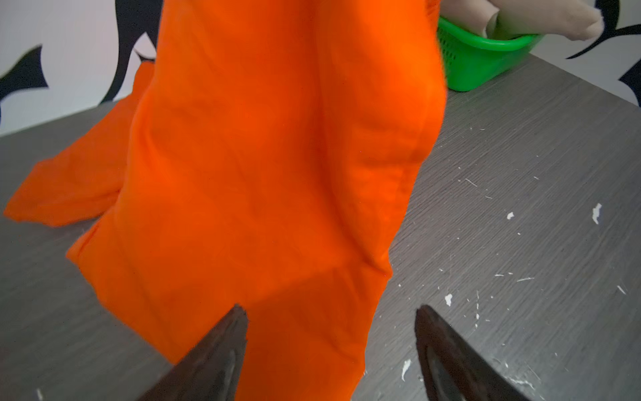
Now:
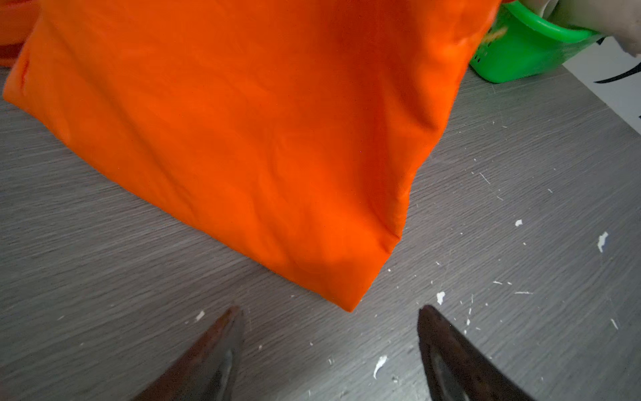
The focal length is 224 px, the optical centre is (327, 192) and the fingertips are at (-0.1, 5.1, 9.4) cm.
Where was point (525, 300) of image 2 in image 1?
[528, 285]
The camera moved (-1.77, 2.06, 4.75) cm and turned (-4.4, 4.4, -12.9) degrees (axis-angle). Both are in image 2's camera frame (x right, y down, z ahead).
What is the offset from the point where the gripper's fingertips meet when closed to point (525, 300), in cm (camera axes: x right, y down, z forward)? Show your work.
In image 1: (528, 285)
Lens distortion: small
Without the rotation = (528, 285) rotated by (4.4, -4.4, 12.9) degrees = (472, 297)
Disparity in x = 472 − 525 = -53 px
Pixels from centre = 472 − 327 = 145 px
Depth = (focal length × move right − pixels from centre × move ahead) / disparity = (224 × (-1.77) − 145 × 4.75) / (-53) = (-396.48 − 688.75) / (-53) = -1085.23 / (-53) = 20.5 cm
Right of the camera ≈ 18.0 cm
Down from the camera ≈ 9.2 cm
From the fingertips = (right, down, depth) − fingertips = (18.0, 9.2, 20.5) − (-0.1, 5.1, 9.4) = (18.1, 4.1, 11.1) cm
If I closed now, would that point be between the fingertips? no
